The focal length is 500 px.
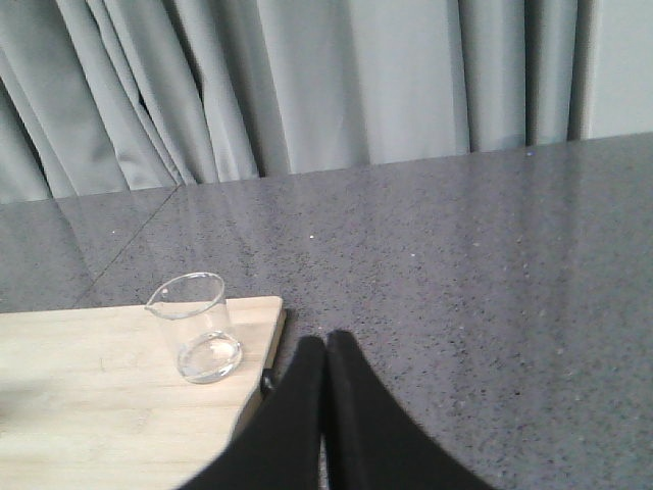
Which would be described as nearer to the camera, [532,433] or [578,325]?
[532,433]

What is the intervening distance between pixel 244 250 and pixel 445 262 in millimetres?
213

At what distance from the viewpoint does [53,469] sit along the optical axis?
296mm

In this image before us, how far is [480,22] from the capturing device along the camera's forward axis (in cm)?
60.9

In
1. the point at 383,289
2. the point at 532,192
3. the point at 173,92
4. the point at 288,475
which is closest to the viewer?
the point at 288,475

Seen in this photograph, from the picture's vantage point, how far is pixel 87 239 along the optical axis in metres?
0.619

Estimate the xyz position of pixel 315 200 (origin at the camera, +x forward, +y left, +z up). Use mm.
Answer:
(620, 18, 42)

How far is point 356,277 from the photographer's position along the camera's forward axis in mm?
459

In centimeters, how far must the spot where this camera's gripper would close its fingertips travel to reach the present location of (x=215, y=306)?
22.1

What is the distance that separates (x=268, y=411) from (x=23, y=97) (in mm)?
760

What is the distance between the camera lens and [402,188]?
615mm

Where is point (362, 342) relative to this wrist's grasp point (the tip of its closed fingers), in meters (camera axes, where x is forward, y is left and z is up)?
(0.262, -0.024, -0.050)

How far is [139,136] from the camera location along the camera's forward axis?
2.289 feet

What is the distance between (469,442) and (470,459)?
0.038 feet

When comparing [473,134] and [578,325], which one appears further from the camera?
[473,134]

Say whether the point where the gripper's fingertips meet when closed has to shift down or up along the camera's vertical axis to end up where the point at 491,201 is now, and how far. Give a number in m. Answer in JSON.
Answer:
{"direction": "up", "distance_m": 0.068}

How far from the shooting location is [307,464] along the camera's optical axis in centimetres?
6.6

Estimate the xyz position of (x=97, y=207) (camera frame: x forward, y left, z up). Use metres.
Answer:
(0.706, 0.327, 0.037)

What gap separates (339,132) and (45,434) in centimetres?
49.1

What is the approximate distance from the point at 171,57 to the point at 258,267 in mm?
335

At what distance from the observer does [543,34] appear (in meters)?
0.613

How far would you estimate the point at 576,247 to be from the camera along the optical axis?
17.61 inches

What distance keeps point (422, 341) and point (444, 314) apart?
0.035 m

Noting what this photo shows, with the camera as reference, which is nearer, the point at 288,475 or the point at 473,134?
the point at 288,475

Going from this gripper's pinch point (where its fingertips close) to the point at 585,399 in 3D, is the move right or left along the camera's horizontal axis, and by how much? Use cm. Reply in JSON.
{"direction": "right", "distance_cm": 15.3}

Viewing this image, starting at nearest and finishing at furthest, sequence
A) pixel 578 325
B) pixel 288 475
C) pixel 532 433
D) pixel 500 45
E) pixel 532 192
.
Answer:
pixel 288 475
pixel 532 433
pixel 578 325
pixel 532 192
pixel 500 45

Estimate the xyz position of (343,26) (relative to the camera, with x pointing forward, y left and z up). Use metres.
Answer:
(0.627, -0.016, 0.260)
